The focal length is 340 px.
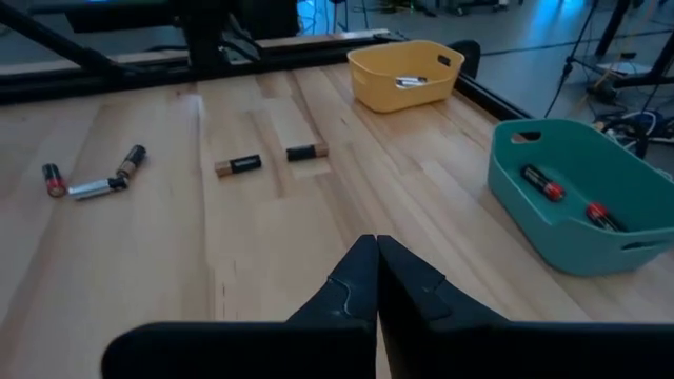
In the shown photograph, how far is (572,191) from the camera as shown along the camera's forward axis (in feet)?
1.12

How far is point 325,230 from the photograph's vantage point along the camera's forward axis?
0.31m

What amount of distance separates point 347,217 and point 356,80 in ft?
0.79

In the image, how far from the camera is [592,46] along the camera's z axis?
3.04 m

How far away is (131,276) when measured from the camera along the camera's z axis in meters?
0.27

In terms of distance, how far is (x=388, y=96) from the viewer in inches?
18.04

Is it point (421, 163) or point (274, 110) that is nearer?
point (421, 163)

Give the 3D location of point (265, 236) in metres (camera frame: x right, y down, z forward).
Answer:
(-0.065, 0.040, 0.303)

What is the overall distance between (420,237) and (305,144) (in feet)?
0.62

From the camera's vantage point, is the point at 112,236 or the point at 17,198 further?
the point at 17,198

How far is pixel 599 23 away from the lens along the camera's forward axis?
3.53 m

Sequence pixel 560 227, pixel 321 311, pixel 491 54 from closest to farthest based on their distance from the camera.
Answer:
pixel 321 311 → pixel 560 227 → pixel 491 54

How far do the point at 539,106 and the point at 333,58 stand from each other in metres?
2.24

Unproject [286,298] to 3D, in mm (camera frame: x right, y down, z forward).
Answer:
(-39, 80, 255)

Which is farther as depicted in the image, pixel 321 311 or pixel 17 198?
pixel 17 198

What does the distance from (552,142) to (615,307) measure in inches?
6.75

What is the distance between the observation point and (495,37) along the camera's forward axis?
349.8 cm

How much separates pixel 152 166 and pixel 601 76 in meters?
3.08

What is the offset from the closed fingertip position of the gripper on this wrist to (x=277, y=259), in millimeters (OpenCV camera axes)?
(-62, 38, 174)

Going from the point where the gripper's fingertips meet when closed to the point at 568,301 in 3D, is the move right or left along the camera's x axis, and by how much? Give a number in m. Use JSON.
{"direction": "right", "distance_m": 0.159}

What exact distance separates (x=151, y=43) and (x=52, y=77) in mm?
276

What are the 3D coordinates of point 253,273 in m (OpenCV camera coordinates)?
(-0.069, 0.065, 0.272)

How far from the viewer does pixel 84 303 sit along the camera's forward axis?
0.25m

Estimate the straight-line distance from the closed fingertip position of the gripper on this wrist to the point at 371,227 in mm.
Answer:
203

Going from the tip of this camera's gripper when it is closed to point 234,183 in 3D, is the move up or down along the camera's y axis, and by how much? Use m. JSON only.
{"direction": "up", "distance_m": 0.027}

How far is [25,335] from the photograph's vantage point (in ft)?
0.76

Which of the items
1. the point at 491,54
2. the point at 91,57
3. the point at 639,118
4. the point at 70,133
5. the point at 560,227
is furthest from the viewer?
the point at 491,54
